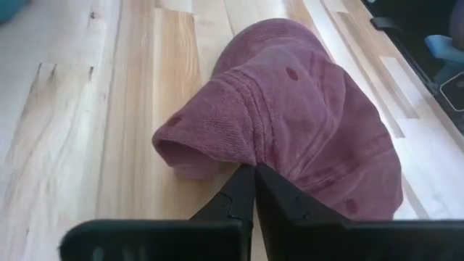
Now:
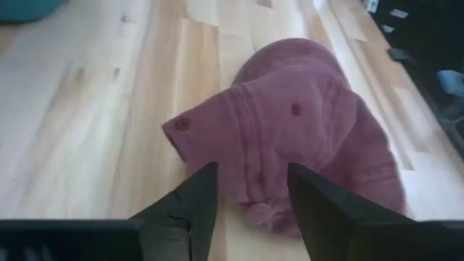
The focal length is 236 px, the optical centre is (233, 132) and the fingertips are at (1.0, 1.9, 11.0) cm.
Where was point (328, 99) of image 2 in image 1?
[314, 74]
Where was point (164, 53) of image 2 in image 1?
[138, 46]
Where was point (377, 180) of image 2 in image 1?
[377, 153]
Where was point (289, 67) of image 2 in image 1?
[271, 48]
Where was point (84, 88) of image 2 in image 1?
[58, 91]
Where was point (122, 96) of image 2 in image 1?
[99, 95]
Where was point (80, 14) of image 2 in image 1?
[45, 13]
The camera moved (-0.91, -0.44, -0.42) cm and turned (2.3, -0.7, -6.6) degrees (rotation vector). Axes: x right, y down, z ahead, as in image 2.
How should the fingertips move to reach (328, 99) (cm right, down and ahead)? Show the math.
In image 1: (314, 74)
Lens distortion: small
Without the rotation = (314, 74) rotated by (-2.3, 0.7, 6.6) degrees = (322, 93)
Disparity in x = 322 - 328 = -6 px, too small to triangulate
Depth ≈ 15.2 cm
Right of the camera = (x - centre x) × depth / focal length = (328 - 233) × 15.2 / 236 = 6.1 cm
Down from the camera = (y - centre y) × depth / focal length = (99 - 132) × 15.2 / 236 = -2.1 cm
Offset = (right, down, depth) - fingertips = (6.1, -2.1, 15.2) - (1.0, 1.9, 11.0) = (5.1, -4.0, 4.2) cm
Between the fingers? no
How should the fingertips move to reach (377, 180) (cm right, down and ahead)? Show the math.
In image 1: (377, 153)
Lens distortion: small
Without the rotation = (377, 153) rotated by (-2.3, 0.7, 6.6) degrees = (378, 180)
Disparity in x = 378 - 377 = 1 px, too small to triangulate
Depth ≈ 15.4 cm
Right of the camera = (x - centre x) × depth / focal length = (377 - 233) × 15.4 / 236 = 9.4 cm
Down from the camera = (y - centre y) × depth / focal length = (180 - 132) × 15.4 / 236 = 3.1 cm
Offset = (right, down, depth) - fingertips = (9.4, 3.1, 15.4) - (1.0, 1.9, 11.0) = (8.4, 1.2, 4.4) cm
Between the fingers? no
